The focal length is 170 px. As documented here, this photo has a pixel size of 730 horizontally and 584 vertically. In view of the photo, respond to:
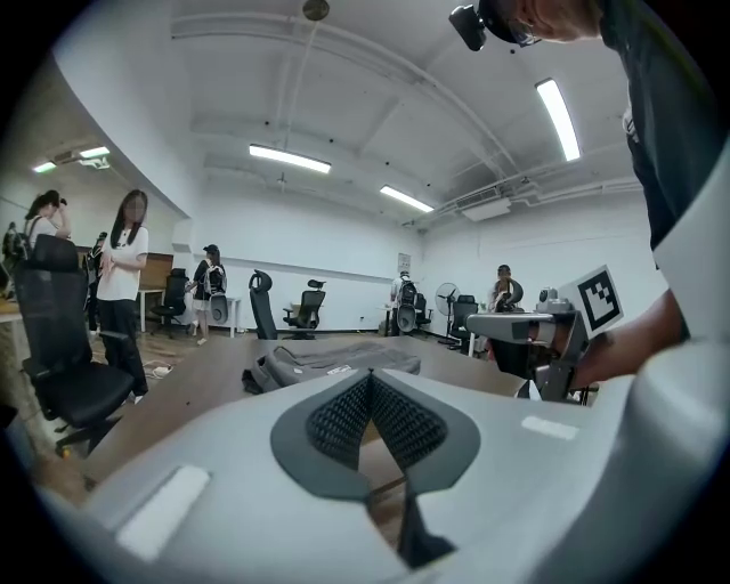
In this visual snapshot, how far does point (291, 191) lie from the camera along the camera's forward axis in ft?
10.533

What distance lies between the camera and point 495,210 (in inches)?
108.68

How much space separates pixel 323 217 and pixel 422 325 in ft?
12.178

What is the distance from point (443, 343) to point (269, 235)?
4.271 metres

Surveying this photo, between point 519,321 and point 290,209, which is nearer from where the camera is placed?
point 519,321

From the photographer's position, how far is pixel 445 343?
3481 mm

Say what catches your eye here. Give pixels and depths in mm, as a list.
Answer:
- bag [337,359]: 567 mm

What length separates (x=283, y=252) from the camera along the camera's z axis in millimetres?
3227

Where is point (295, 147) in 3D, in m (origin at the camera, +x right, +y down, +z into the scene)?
(-1.166, -2.290, 2.240)

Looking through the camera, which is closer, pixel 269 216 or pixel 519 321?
pixel 519 321

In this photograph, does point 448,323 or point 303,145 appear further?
point 448,323

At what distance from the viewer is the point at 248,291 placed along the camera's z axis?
2.964m

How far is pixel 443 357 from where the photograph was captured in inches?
29.51

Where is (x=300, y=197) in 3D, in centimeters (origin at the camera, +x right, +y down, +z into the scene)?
(-143.0, -192.3, 331.4)

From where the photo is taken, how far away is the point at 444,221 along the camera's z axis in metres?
4.358

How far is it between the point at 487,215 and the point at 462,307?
6.558 feet

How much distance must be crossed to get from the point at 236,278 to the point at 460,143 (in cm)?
454.9

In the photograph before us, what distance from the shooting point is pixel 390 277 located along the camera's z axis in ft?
14.763
